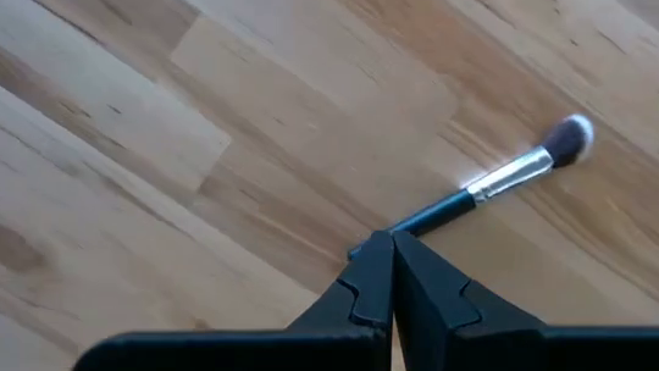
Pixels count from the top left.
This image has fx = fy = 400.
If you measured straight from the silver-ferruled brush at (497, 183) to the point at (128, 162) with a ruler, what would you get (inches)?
7.4 inches
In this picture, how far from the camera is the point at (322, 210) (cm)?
20.8 centimeters
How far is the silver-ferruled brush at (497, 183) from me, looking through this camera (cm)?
19.9 centimeters
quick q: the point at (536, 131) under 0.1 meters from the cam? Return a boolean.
false
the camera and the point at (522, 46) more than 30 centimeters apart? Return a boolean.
false
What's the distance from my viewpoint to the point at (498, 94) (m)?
0.205 meters
